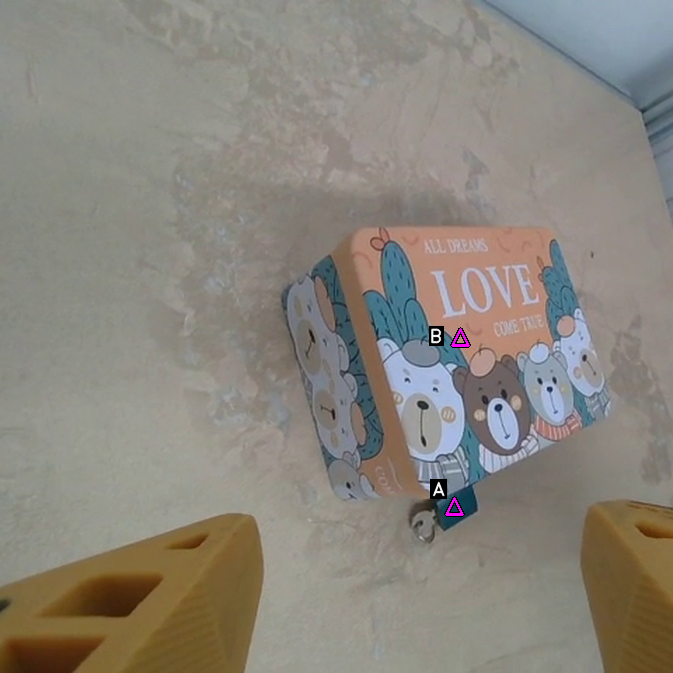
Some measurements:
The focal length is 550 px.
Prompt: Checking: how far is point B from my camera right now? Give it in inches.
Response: ~11.0 inches

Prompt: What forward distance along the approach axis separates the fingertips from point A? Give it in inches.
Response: ~7.0 inches

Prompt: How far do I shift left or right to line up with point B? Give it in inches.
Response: right: 0.8 inches

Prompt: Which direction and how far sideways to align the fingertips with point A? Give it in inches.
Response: right: 0.8 inches

